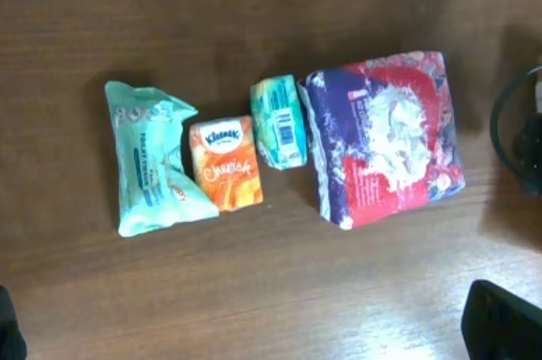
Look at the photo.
Input: After a 10 centimetres push forward along its pointing axis, is the end effector still shy of the crinkled mint-green plastic packet at <165, 201>?
Output: Yep
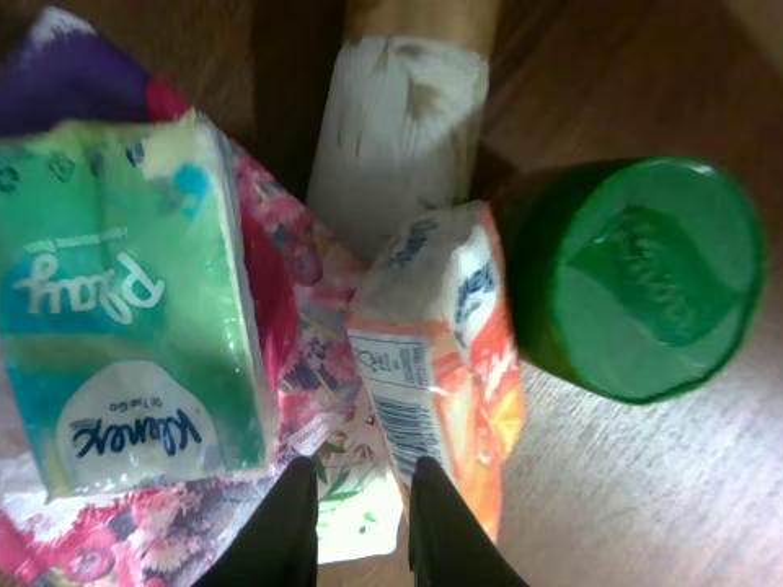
Input: After a 13 centimetres push forward along its pointing axis, is the end effector still shy of the green jar at <635, 242>?
Output: Nope
